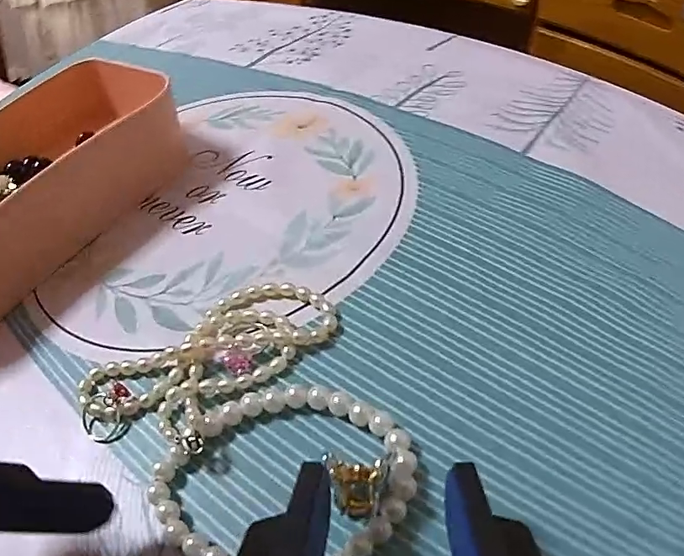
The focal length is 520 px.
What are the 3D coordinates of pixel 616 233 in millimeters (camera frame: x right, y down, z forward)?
(124, -23, 211)

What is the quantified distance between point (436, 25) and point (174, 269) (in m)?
0.82

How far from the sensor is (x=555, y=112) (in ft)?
0.94

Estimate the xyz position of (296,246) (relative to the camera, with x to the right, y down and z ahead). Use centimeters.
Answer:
(-1.9, -1.3, 21.5)

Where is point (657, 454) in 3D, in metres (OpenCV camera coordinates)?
(0.104, 0.056, 0.139)

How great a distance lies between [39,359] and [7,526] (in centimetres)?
10.0

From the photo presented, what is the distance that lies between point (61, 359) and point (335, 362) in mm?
112

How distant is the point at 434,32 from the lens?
381 mm

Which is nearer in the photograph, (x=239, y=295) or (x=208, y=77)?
(x=239, y=295)

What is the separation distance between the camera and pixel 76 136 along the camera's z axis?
0.30m

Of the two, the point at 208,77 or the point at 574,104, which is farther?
the point at 208,77

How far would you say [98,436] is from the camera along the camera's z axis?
160 millimetres

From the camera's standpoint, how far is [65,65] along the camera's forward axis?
1.392ft

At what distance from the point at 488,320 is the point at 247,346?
3.42 inches

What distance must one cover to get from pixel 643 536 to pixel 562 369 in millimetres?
65

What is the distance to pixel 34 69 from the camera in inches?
70.34

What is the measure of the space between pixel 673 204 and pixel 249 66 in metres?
0.29

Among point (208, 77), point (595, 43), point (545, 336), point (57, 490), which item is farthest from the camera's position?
point (595, 43)

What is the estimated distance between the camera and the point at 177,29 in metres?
0.44

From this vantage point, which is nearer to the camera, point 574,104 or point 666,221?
point 666,221

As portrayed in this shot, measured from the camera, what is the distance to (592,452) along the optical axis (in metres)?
0.14

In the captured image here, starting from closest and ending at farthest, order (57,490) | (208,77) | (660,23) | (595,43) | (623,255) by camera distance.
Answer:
1. (57,490)
2. (623,255)
3. (208,77)
4. (660,23)
5. (595,43)

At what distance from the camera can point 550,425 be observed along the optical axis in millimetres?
151
